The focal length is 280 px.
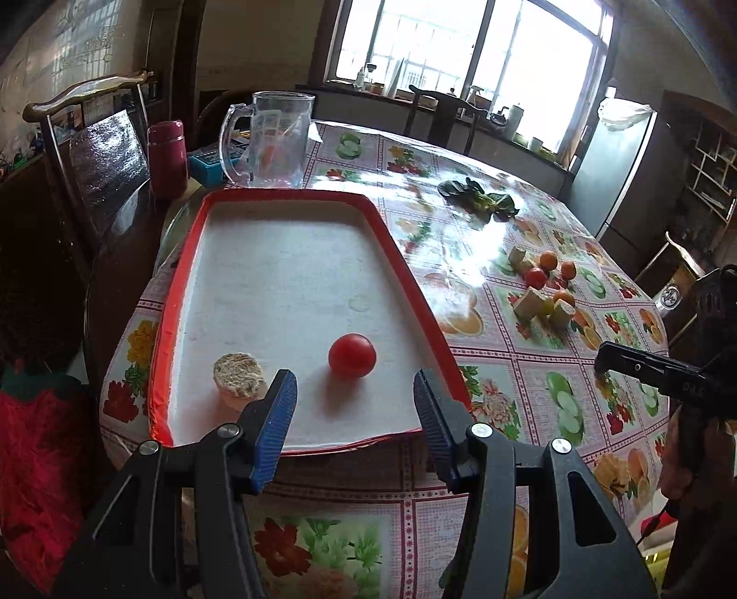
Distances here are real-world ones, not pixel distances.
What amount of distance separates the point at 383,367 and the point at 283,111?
0.312 metres

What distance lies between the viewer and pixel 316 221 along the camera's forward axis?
337 mm

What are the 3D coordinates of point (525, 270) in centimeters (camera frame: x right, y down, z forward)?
(25.1, -4.7, 36.1)

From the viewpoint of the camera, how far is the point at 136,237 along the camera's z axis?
31.3 cm

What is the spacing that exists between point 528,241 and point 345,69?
1657 millimetres

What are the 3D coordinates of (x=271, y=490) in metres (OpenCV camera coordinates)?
(-0.050, 0.113, 0.139)

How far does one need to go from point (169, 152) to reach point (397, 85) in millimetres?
1592

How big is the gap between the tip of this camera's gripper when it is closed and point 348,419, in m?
0.068

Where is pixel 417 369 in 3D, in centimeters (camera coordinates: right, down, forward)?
(5.1, 5.4, 22.0)

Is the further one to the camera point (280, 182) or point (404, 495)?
point (280, 182)

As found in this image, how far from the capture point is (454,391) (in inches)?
7.55

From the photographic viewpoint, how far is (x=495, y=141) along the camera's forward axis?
141.2cm

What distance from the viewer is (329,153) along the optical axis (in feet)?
1.570

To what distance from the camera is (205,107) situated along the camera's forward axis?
1.328 metres

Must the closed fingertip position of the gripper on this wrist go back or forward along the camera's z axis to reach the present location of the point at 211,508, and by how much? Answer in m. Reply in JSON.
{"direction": "back", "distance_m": 0.085}

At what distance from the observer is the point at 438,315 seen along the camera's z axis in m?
0.271

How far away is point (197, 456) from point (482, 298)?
1.034 ft

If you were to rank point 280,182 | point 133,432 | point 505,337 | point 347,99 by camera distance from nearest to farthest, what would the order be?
point 133,432 → point 505,337 → point 280,182 → point 347,99

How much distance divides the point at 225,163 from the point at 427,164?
0.410 m

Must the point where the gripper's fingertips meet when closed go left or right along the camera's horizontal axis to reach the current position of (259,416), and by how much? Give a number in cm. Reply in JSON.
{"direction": "left", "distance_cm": 3.1}

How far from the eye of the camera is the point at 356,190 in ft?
1.432

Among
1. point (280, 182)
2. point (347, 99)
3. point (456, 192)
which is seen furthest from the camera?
point (347, 99)

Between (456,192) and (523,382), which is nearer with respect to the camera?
(523,382)

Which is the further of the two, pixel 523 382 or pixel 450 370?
pixel 523 382

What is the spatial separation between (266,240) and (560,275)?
1.574 ft

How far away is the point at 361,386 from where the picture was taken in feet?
0.661

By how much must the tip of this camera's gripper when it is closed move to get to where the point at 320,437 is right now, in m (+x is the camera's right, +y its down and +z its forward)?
(-0.021, 0.053, 0.038)
